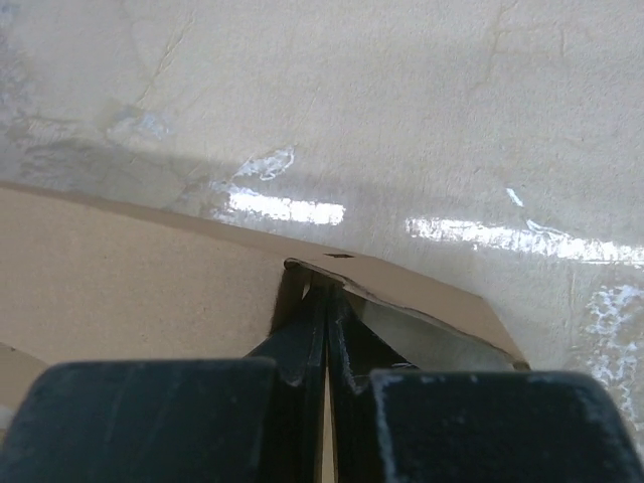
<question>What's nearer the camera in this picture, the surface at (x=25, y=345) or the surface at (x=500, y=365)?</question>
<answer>surface at (x=25, y=345)</answer>
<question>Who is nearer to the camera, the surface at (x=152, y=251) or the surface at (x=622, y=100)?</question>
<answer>surface at (x=152, y=251)</answer>
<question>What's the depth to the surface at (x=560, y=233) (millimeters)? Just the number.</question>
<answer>165</answer>
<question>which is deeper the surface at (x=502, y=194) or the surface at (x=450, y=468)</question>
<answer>surface at (x=502, y=194)</answer>
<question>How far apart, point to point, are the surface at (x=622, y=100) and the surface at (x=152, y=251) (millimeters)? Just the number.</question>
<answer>188</answer>
